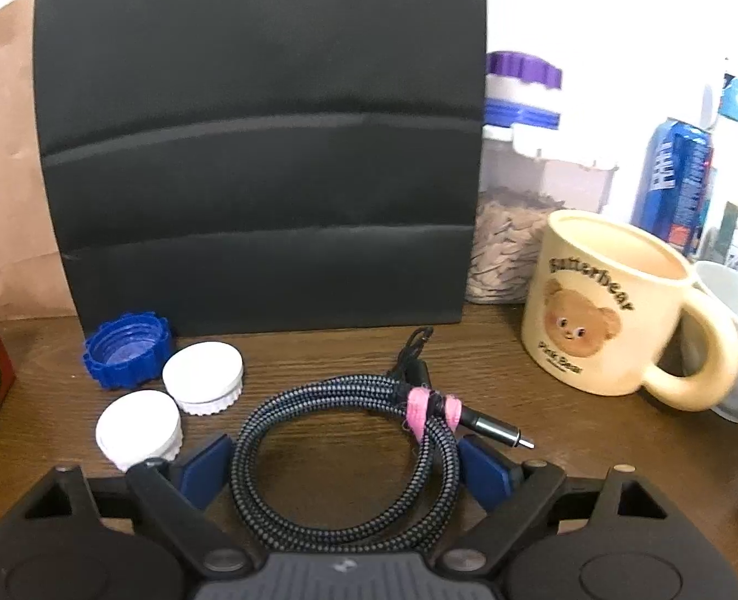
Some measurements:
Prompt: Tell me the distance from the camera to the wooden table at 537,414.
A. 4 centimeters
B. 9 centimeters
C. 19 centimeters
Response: C

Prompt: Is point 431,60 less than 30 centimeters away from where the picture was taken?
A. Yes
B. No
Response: A

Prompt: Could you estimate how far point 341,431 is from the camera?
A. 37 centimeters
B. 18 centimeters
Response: B

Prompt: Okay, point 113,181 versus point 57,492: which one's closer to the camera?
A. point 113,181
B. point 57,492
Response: B

